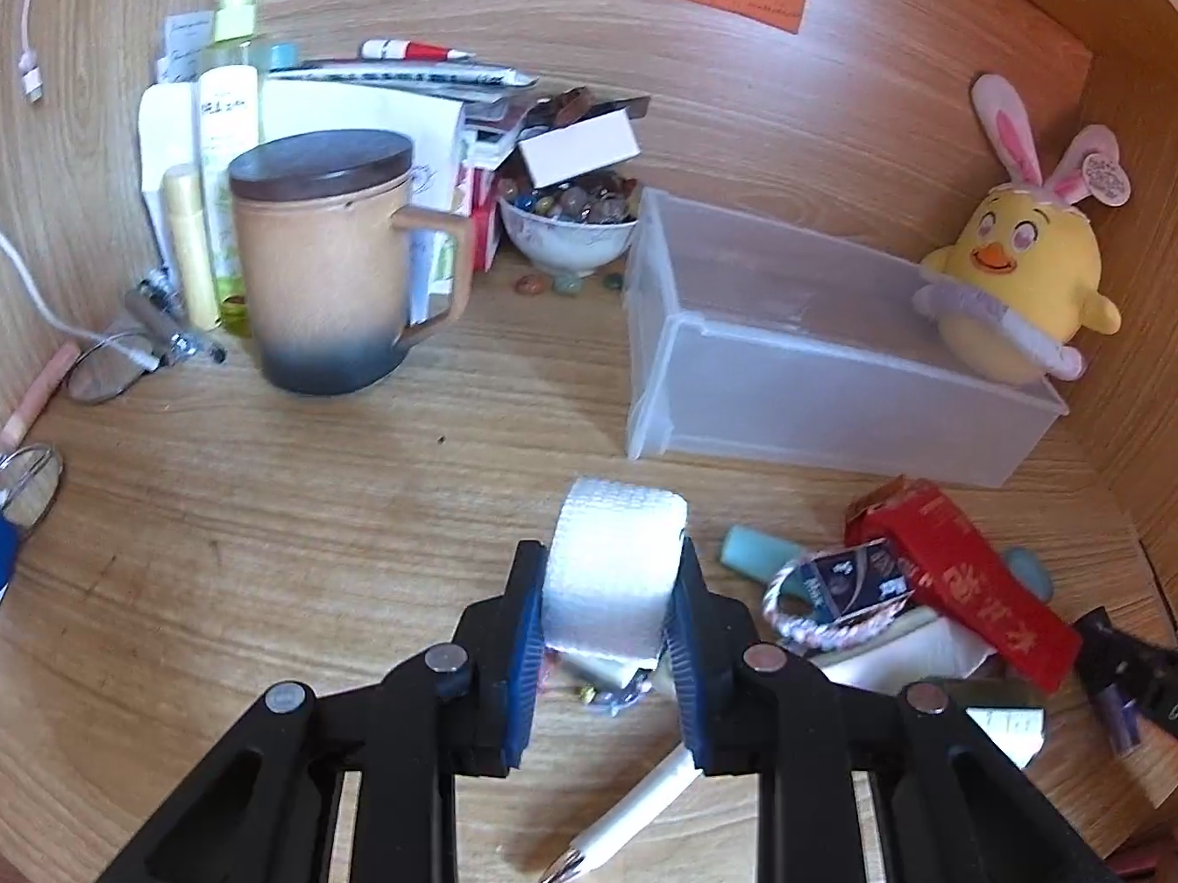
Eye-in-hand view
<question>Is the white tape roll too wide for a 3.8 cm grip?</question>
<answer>no</answer>
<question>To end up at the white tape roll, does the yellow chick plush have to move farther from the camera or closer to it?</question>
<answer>closer</answer>
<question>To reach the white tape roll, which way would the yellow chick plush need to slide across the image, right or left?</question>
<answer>left</answer>
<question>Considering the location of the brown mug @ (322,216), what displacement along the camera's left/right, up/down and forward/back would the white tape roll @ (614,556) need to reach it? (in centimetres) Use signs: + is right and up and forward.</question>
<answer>[-11.4, 10.8, 7.9]</answer>
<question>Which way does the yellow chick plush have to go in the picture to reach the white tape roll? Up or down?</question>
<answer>down</answer>
